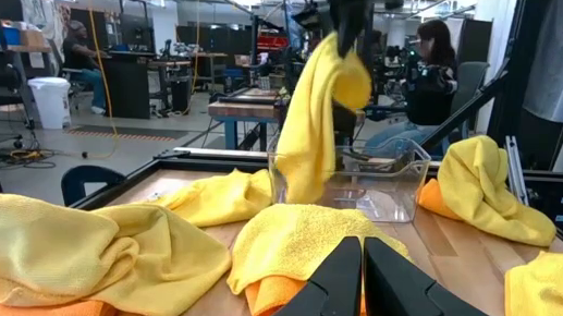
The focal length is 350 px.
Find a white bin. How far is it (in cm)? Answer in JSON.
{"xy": [50, 102], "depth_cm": 368.6}
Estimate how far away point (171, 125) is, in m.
4.22
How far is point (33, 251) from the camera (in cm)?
28.1
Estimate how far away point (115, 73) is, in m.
4.05
